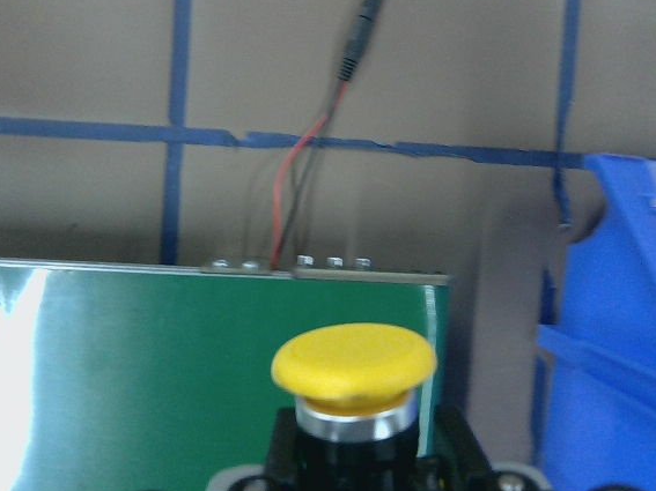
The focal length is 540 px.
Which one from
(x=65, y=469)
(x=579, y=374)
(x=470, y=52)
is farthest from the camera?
(x=470, y=52)

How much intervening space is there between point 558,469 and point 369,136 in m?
0.233

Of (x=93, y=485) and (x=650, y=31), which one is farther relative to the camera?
(x=650, y=31)

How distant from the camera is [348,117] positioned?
0.328m

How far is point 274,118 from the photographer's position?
325 millimetres

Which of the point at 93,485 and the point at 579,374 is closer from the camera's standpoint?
the point at 93,485

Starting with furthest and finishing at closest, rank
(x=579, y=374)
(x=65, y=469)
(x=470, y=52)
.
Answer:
1. (x=470, y=52)
2. (x=579, y=374)
3. (x=65, y=469)

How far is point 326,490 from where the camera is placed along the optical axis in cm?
13.4

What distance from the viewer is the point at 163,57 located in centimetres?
31.8

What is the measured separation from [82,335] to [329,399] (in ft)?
0.554

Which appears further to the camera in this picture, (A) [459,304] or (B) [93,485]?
(A) [459,304]

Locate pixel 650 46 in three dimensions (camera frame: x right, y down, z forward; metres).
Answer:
(0.205, -0.126, 0.340)

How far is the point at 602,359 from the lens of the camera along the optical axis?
0.891 feet

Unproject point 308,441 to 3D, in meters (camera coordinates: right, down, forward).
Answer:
(-0.005, 0.050, 0.136)

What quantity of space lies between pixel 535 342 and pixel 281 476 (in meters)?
0.269

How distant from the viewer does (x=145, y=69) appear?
317 mm

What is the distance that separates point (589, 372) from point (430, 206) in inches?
5.06

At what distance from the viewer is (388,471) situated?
134 millimetres

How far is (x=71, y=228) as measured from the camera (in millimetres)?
320

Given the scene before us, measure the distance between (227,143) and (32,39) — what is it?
0.126 meters

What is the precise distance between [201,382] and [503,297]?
0.194 m

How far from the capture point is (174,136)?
321mm

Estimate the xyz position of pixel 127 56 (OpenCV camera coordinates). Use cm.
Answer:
(-11.8, -11.2, 31.6)
